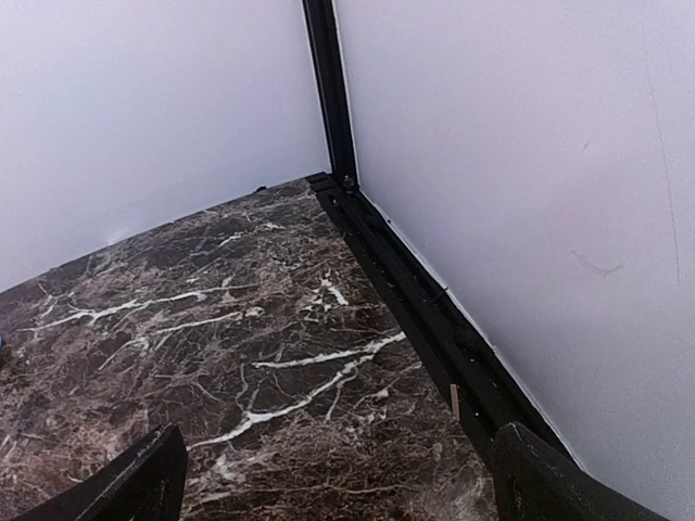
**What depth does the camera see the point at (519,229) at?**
21.8 cm

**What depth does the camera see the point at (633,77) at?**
10.4 cm

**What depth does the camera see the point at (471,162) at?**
24.8 cm

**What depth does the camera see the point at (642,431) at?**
14.2 cm

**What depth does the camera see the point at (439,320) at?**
30.6 cm

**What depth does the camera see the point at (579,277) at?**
17.6 cm

